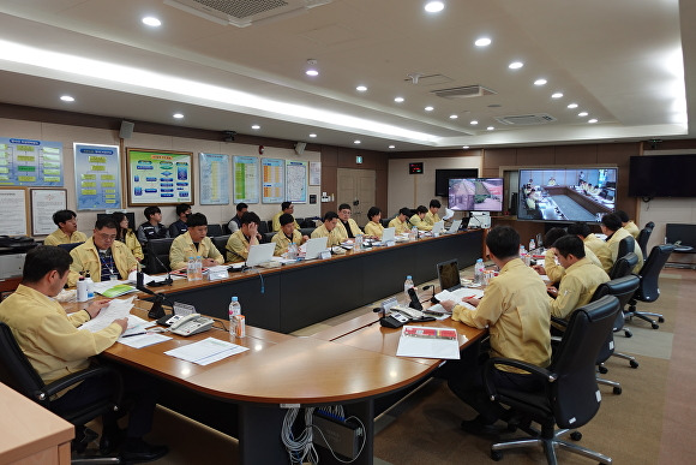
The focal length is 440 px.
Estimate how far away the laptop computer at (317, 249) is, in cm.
470.7
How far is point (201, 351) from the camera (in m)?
2.066
